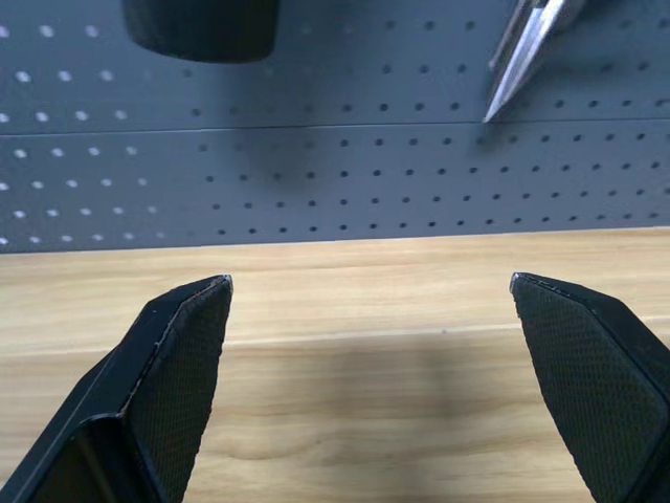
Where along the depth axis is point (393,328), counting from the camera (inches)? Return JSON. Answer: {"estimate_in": 11.0}
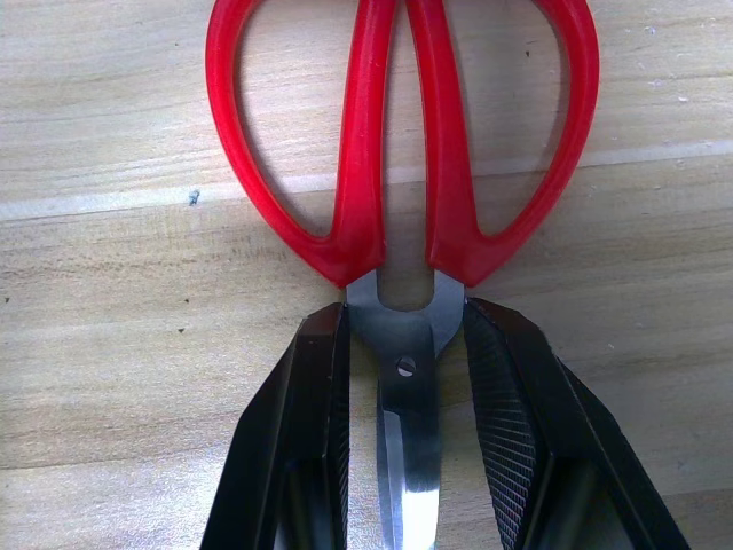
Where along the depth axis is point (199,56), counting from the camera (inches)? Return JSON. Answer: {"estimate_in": 4.3}
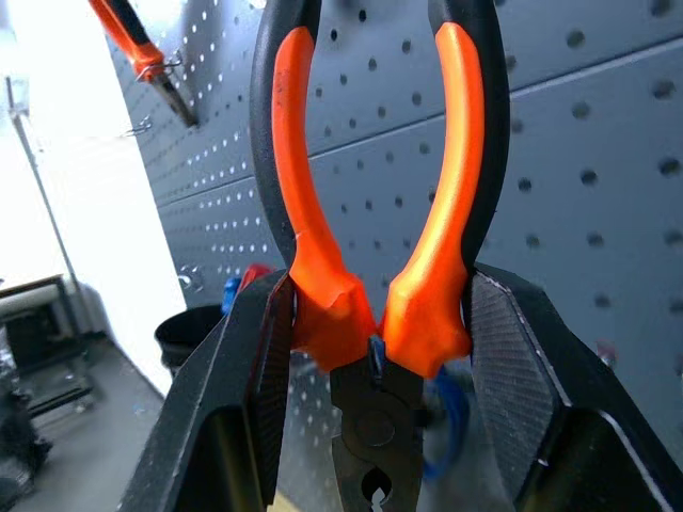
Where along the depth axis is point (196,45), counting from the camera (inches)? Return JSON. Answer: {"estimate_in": 15.9}
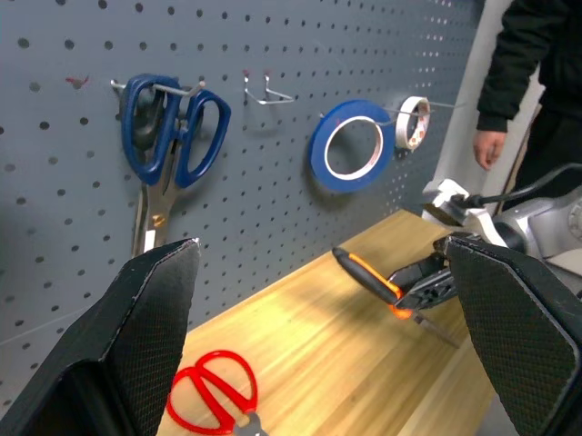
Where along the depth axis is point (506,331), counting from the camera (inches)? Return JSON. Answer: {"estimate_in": 2.9}
